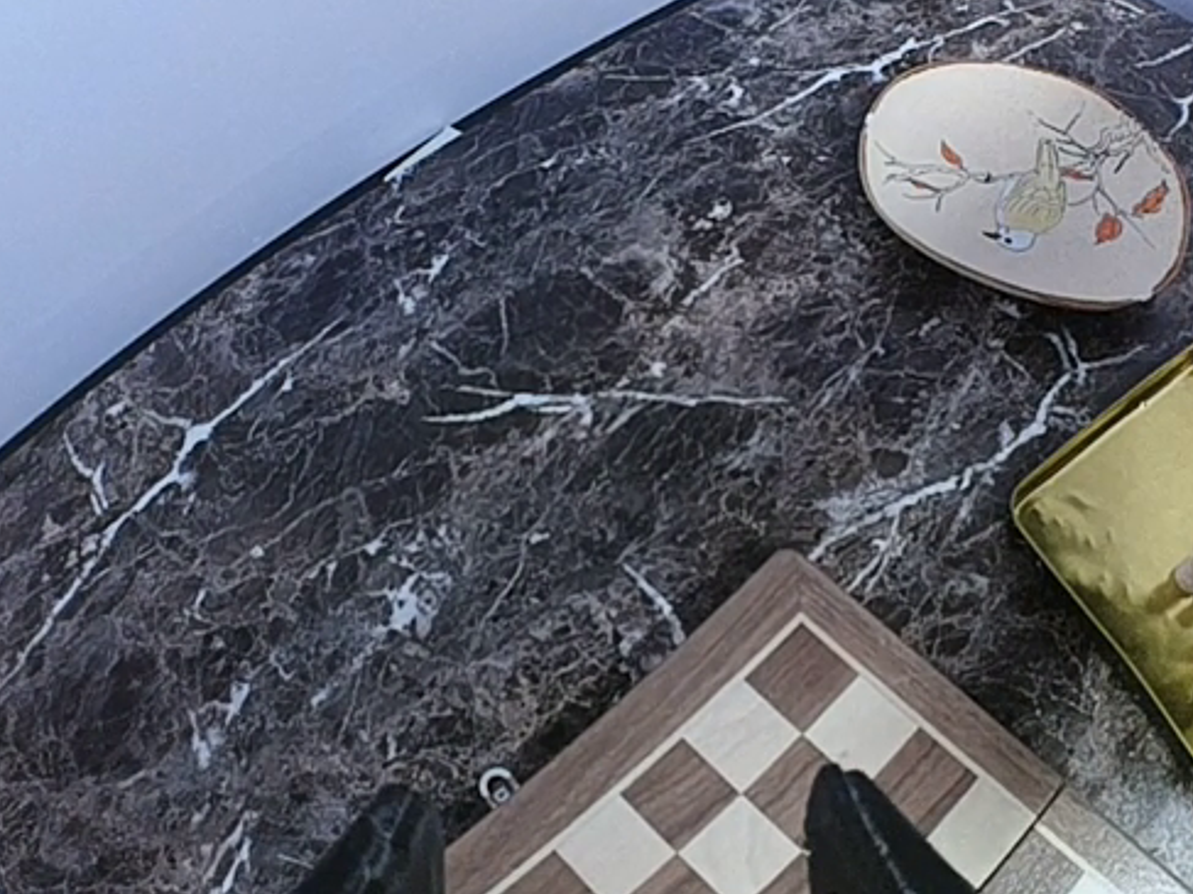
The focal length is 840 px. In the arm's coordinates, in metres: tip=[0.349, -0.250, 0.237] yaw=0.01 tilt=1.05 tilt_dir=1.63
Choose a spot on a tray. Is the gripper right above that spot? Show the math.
Tray: pixel (1142, 503)
Spot straight below the gripper: (678, 872)
Gap right in the image ≈ 0.218 m
Gap up in the image ≈ 0.132 m
Image right, in the arm's axes = (cos(yaw), sin(yaw)) = (cos(0.01), sin(0.01)) = (1.000, 0.010)
Image up, in the arm's axes = (-sin(yaw), cos(yaw)) = (-0.010, 1.000)
Move = gap right × image right + gap up × image up = 0.218 × (1.000, 0.010) + 0.132 × (-0.010, 1.000) = (0.217, 0.134) m
New position = tip + move = (0.349, -0.250) + (0.217, 0.134) = (0.566, -0.116) m
Length of the move = √(0.217² + 0.134²) = 0.255 m
Lined up (within 0.02 m)? 0.255 ≥ 0.02, so no
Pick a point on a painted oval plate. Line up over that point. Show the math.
Painted oval plate: pixel (1025, 180)
Spot straight below the gripper: (678, 872)
Gap right in the image ≈ 0.216 m
Gap up in the image ≈ 0.329 m
Image right, in the arm's axes = (cos(yaw), sin(yaw)) = (cos(0.01), sin(0.01)) = (1.000, 0.010)
Image up, in the arm's axes = (-sin(yaw), cos(yaw)) = (-0.010, 1.000)
Move = gap right × image right + gap up × image up = 0.216 × (1.000, 0.010) + 0.329 × (-0.010, 1.000) = (0.213, 0.331) m
New position = tip + move = (0.349, -0.250) + (0.213, 0.331) = (0.562, 0.081) m
Length of the move = √(0.213² + 0.331²) = 0.394 m
Lined up to begin with (within 0.02 m)? 0.394 ≥ 0.02, so no
